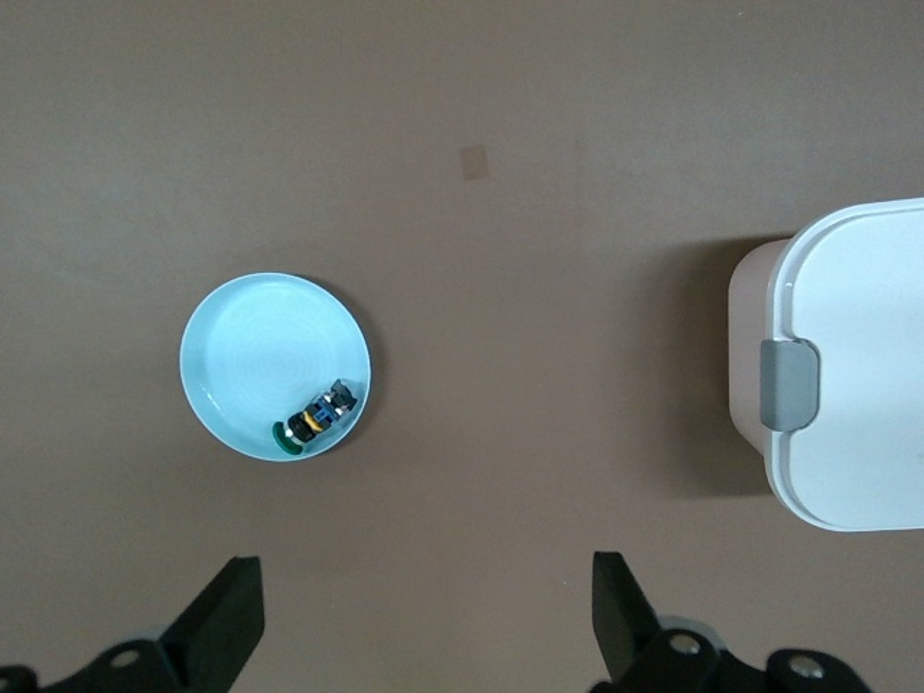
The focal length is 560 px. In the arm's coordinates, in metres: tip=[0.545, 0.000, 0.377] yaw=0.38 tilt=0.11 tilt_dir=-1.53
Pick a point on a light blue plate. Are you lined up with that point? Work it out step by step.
Light blue plate: pixel (267, 342)
Going straight down, the gripper lands at: (469, 342)
Gap right in the image ≈ -0.198 m
Gap up in the image ≈ 0.004 m
Image right, in the arm's axes = (cos(yaw), sin(yaw)) = (cos(0.38), sin(0.38)) = (0.929, 0.371)
Image up, in the arm's axes = (-sin(yaw), cos(yaw)) = (-0.371, 0.929)
Move = gap right × image right + gap up × image up = -0.198 × (0.929, 0.371) + 0.004 × (-0.371, 0.929) = (-0.185, -0.070) m
Goal = tip + move = (0.545, 0.000) + (-0.185, -0.070) = (0.360, -0.070) m
Distance to move = √((-0.185)² + (-0.070)²) = 0.198 m
Lined up (within 0.02 m)? 0.198 ≥ 0.02, so no
